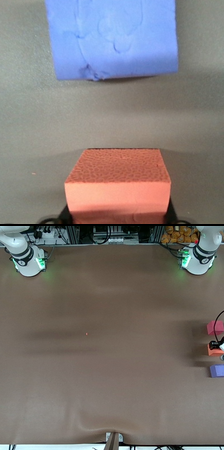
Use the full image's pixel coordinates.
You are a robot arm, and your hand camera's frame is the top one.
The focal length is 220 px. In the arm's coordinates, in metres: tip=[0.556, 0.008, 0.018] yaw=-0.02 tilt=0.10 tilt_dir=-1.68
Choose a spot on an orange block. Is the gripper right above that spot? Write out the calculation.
Orange block: at (117, 204)
Where the gripper would land: (121, 213)
Error right in the image ~ 0.001 m
Error up in the image ~ 0.029 m
Image right, in the arm's axes = (cos(yaw), sin(yaw)) = (cos(-0.02), sin(-0.02)) = (1.000, -0.020)
Image up, in the arm's axes = (-sin(yaw), cos(yaw)) = (0.020, 1.000)
Move = error right * image right + error up * image up = 0.001 * (1.000, -0.020) + 0.029 * (0.020, 1.000) = (0.002, 0.029) m
Target = tip + move = (0.556, 0.008) + (0.002, 0.029) = (0.558, 0.037) m
Length of the move = sqrt(0.002**2 + 0.029**2) = 0.029 m
Lined up (within 0.02 m)? 0.029 >= 0.02, so no
